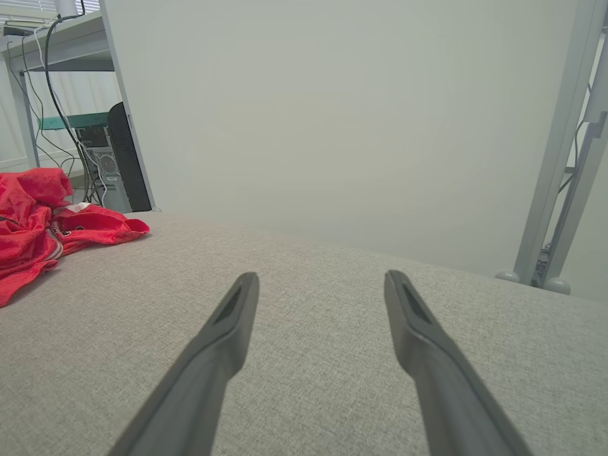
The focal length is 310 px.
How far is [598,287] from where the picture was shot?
0.459 metres

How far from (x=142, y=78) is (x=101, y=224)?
0.568m

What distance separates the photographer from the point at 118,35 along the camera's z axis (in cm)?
78.1

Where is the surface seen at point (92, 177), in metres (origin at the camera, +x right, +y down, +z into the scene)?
(-0.834, -0.199, 1.253)

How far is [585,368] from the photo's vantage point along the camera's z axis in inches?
6.96

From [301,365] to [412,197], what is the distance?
0.442 meters

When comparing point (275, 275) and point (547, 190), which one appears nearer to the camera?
point (275, 275)

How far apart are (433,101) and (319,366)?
0.457 m

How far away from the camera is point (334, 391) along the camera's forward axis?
16.8cm

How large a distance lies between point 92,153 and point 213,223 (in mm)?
1058

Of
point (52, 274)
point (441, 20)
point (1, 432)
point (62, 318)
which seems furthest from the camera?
point (441, 20)

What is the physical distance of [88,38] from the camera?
0.860 m

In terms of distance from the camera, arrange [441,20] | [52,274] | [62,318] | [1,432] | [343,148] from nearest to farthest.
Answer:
[1,432]
[62,318]
[52,274]
[441,20]
[343,148]

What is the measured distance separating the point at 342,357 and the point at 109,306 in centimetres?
19.2

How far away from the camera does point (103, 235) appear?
1.236 feet

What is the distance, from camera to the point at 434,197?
0.538 meters

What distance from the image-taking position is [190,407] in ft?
0.206

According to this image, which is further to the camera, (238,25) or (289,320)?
(238,25)

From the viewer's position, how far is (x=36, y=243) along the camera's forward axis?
12.20 inches

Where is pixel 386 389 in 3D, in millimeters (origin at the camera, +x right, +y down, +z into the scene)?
(45, 87, 167)

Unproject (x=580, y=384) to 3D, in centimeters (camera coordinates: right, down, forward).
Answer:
(15.6, 8.8, 16.6)

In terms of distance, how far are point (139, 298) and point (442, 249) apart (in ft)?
1.610

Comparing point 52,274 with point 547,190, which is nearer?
point 52,274
